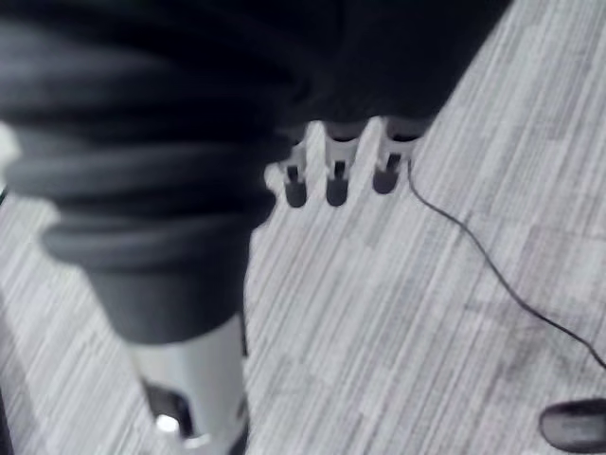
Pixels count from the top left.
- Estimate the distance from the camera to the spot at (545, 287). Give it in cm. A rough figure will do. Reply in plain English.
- About 56 cm from the camera.
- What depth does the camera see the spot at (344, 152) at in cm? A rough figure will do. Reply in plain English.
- Maybe 14 cm.
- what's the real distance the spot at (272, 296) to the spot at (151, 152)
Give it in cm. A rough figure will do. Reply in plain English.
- Around 73 cm.
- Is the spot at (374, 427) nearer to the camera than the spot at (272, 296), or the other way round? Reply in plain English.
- The spot at (374, 427).
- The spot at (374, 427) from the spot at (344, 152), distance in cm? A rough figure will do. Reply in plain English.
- Around 63 cm.
